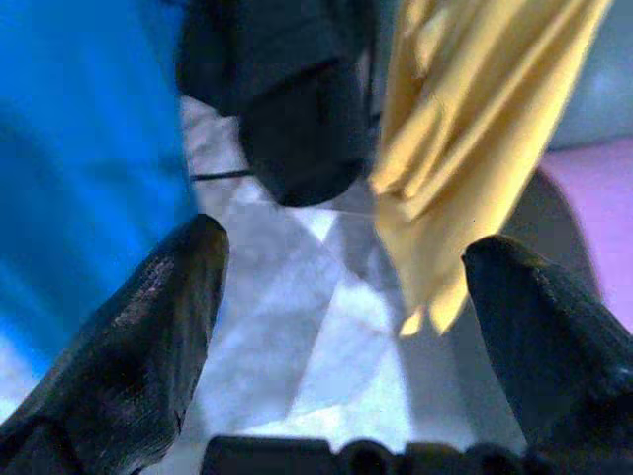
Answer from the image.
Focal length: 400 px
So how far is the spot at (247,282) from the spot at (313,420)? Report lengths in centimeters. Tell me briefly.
The distance separating the spot at (247,282) and the spot at (313,420) is roughly 28.2 centimeters.

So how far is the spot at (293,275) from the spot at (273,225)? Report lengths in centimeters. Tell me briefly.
The distance separating the spot at (293,275) and the spot at (273,225) is roughly 13.3 centimeters.

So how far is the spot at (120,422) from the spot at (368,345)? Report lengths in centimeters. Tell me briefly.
The distance separating the spot at (120,422) and the spot at (368,345) is roughly 70.6 centimeters.

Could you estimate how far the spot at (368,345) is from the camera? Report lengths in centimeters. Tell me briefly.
The spot at (368,345) lies at roughly 73.2 centimeters from the camera.

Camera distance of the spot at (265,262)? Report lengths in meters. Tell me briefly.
In this image, the depth of the spot at (265,262) is roughly 0.819 meters.

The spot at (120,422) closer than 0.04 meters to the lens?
no

